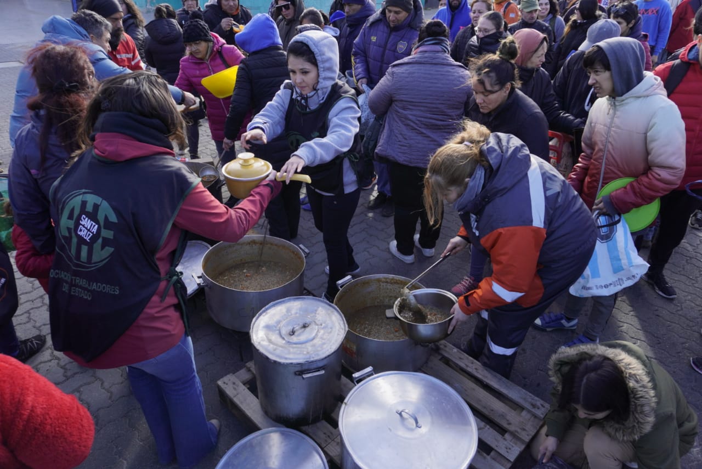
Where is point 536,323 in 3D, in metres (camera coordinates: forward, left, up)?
(3.49, -1.49, -0.72)

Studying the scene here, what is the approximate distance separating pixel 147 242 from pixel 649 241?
4.74 meters

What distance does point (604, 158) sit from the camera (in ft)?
9.62

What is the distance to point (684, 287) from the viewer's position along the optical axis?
3.95 meters

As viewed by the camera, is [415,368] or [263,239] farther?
[263,239]

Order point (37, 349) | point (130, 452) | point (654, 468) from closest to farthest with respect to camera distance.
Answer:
1. point (654, 468)
2. point (130, 452)
3. point (37, 349)

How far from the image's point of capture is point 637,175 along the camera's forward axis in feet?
9.32

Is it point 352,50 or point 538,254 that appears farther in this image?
point 352,50

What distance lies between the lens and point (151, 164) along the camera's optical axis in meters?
1.68

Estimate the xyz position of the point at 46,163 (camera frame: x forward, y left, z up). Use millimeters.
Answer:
(2191, 1537, 357)

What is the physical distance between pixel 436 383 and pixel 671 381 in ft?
3.74

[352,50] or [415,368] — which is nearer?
[415,368]

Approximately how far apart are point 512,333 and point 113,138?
228 cm

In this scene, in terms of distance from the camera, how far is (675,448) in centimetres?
194

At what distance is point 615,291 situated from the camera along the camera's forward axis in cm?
276

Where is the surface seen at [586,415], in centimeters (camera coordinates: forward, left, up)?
(199, -108, -83)

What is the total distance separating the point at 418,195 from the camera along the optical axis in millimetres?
3803

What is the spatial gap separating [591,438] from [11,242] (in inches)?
143

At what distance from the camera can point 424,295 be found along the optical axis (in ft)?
9.52

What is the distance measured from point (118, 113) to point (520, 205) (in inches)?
70.0

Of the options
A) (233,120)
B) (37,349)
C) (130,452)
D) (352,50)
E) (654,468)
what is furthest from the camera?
(352,50)

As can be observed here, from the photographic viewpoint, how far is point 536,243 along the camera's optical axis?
209 centimetres

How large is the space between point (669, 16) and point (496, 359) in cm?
710
